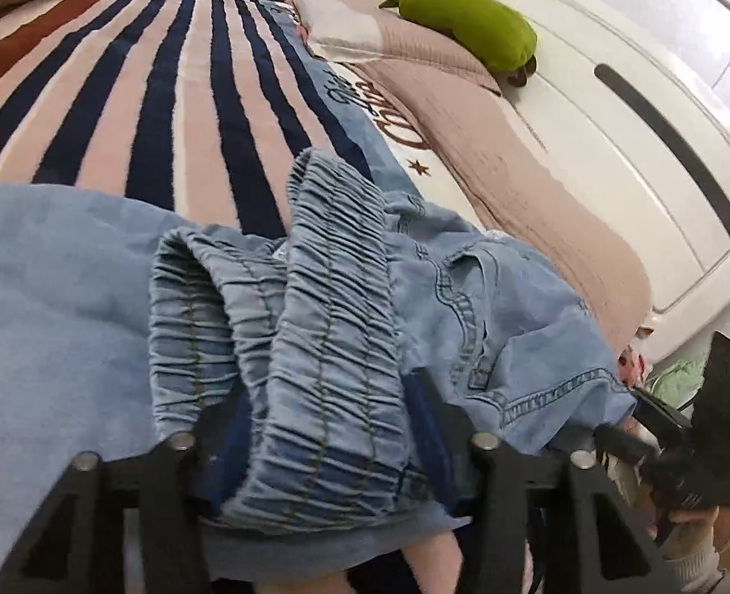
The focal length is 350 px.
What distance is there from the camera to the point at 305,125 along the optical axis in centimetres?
33.5

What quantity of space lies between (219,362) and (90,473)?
7.0 centimetres

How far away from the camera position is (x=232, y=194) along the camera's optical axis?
0.21m

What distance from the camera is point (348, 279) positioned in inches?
4.66

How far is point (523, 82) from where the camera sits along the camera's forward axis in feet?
2.24

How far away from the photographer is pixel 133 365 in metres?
0.10

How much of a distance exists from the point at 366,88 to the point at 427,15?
34.4 centimetres

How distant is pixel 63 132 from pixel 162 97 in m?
0.11

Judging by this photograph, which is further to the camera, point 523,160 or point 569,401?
point 523,160

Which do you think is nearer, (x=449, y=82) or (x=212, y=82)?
(x=212, y=82)

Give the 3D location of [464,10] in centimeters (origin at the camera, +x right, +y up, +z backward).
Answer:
(25.4, 66.2, -57.1)

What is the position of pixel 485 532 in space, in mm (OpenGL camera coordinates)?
(24, -44, -51)

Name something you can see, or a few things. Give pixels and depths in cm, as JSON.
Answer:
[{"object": "green plush", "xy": [471, 29], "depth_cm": 59.0}, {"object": "striped pink-and-navy blanket", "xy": [141, 93], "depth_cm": 22.2}]

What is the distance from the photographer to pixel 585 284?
34.5 centimetres

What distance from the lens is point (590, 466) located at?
0.07 m

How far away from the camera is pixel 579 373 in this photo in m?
0.14

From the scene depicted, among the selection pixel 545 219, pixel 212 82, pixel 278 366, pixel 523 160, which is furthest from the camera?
pixel 523 160

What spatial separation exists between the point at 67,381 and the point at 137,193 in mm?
129
